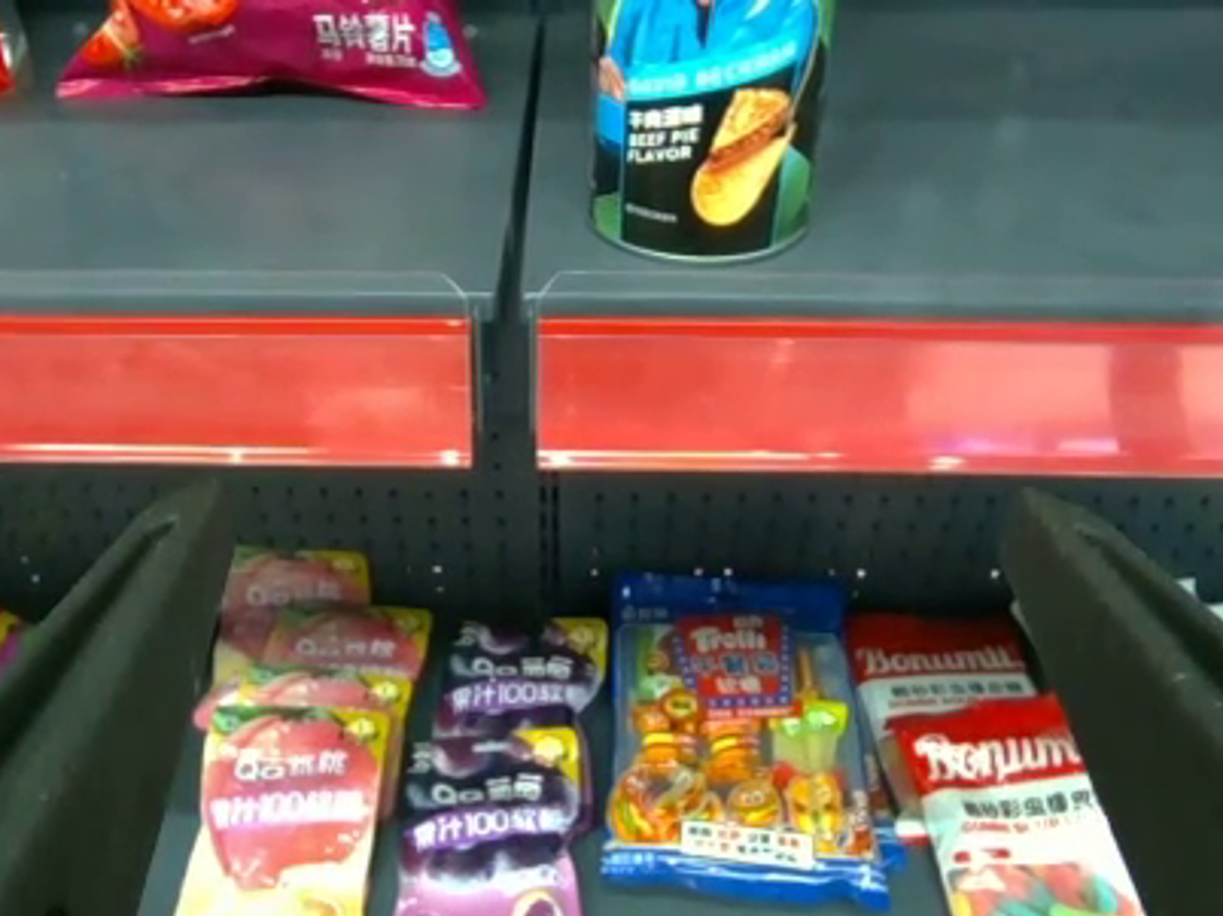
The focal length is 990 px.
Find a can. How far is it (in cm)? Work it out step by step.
Position in the image: (710, 65)
Edge pixels: (595, 128), (817, 131)
Size in pixels = √((817 - 595)² + (131 - 128)²) = 222 px
True size ≈ 5.9 cm
Depth = focal length · true size / size in pixels = 990 · 5.9 / 222 = 26.3 cm
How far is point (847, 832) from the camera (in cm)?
57.0
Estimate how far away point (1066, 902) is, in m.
0.549
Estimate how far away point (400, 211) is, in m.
0.299
